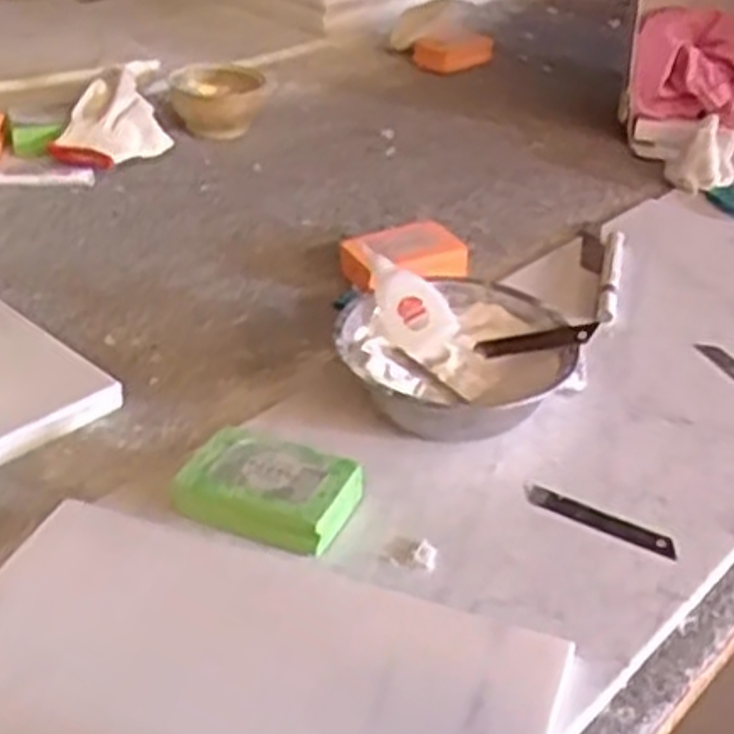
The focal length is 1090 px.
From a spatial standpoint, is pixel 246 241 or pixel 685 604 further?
pixel 246 241

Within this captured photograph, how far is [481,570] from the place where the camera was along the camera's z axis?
0.624 meters

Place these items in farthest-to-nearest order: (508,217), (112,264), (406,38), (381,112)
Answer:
1. (406,38)
2. (381,112)
3. (508,217)
4. (112,264)

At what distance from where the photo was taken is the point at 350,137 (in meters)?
1.194

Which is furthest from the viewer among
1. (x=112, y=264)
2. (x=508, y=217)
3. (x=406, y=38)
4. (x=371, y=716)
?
(x=406, y=38)

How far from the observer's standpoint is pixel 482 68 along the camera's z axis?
1382 mm

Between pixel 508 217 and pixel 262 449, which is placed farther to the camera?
pixel 508 217

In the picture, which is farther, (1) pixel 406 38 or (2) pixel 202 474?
(1) pixel 406 38

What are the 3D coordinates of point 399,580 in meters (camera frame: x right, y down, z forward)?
(0.019, 0.122, 0.620)

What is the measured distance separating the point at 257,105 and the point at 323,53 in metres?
0.349

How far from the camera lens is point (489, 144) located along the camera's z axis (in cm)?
117.3

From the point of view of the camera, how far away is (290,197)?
1.057 meters

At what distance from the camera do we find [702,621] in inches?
23.84

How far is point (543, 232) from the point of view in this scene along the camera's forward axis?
100.2 cm

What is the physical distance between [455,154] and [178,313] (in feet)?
1.346

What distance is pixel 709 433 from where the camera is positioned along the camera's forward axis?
2.421ft

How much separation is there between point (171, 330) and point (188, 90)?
426mm

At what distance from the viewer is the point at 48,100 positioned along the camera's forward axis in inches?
44.21

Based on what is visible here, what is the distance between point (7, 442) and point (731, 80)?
2.865 ft

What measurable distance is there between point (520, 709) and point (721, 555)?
7.15 inches

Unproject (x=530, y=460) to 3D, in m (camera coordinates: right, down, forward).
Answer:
(0.108, 0.062, 0.712)

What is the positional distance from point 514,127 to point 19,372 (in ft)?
2.216

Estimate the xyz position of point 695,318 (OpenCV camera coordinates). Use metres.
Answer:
(0.269, -0.039, 0.867)
